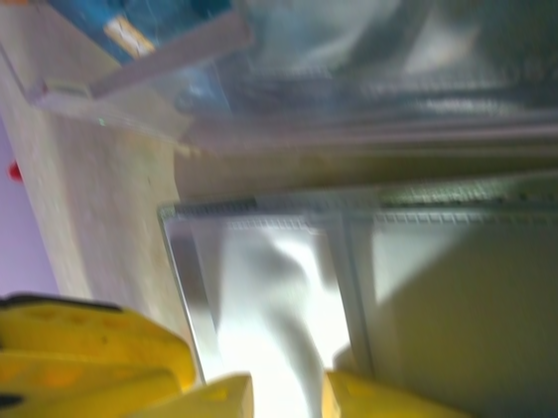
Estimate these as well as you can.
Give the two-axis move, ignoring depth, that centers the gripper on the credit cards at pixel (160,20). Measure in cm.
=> left 2.2 cm and up 7.8 cm
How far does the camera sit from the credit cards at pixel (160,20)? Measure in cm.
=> about 6.4 cm
